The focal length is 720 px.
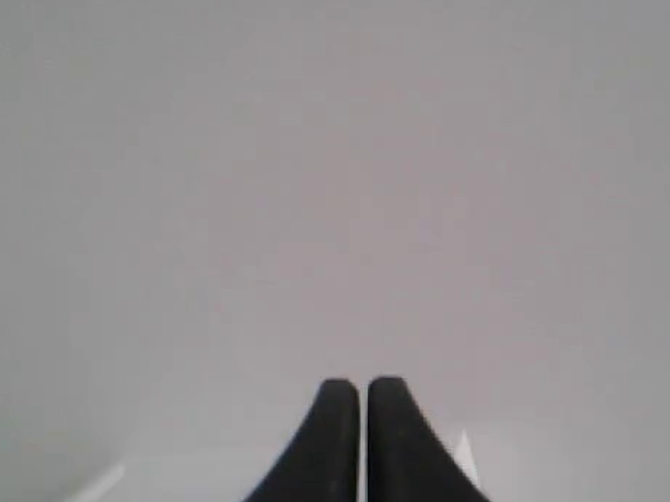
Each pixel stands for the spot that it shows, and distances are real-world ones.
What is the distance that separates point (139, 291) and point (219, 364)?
3.54 inches

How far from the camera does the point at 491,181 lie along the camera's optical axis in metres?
0.506

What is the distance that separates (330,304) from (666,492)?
0.947 feet

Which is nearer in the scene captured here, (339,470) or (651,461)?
(339,470)

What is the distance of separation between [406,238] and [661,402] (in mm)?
220

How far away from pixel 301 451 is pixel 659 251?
0.459 meters

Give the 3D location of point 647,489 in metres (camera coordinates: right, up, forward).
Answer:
(0.235, -0.179, 0.539)

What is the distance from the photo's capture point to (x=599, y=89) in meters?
0.472

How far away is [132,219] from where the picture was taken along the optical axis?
59.0cm

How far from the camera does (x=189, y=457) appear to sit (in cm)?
66.7

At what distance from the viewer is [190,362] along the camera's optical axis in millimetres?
618

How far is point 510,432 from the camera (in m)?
0.558

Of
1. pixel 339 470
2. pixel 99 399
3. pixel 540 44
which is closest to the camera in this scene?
pixel 339 470

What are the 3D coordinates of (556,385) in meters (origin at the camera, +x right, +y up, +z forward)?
(0.167, -0.101, 0.537)

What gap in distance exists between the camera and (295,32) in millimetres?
515

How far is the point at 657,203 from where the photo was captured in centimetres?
48.1

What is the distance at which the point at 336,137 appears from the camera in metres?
0.527

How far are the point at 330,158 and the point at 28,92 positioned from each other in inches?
9.91

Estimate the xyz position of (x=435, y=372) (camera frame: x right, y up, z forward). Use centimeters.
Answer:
(7.9, -9.5, 56.1)

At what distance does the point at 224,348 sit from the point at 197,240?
94 mm

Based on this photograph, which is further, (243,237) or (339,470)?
(243,237)

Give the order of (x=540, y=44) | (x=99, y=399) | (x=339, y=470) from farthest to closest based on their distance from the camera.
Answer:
(x=99, y=399) > (x=540, y=44) > (x=339, y=470)

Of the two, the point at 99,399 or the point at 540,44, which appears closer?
the point at 540,44
